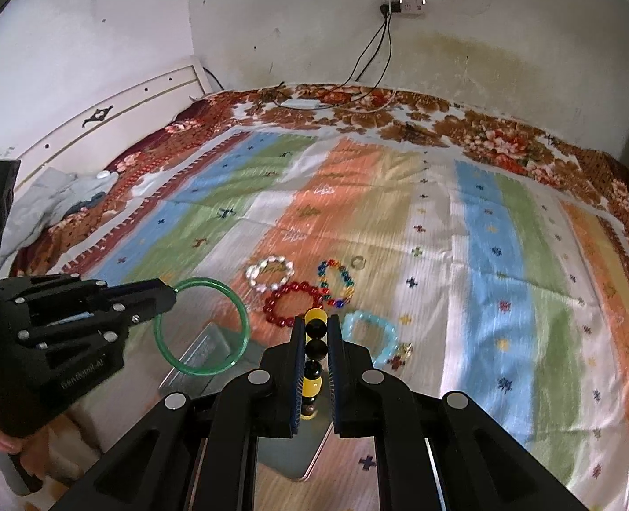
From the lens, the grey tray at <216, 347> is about 24.0 centimetres away.
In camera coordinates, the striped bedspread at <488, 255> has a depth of 36.3 centimetres.
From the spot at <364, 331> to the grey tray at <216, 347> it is 16.2 centimetres.
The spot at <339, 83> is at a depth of 92.6 centimetres.
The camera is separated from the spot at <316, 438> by 20.5 centimetres.
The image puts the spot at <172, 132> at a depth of 82.0 centimetres.
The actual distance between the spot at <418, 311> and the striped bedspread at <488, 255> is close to 17.1 centimetres.
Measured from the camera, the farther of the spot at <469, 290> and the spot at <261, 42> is the spot at <261, 42>.
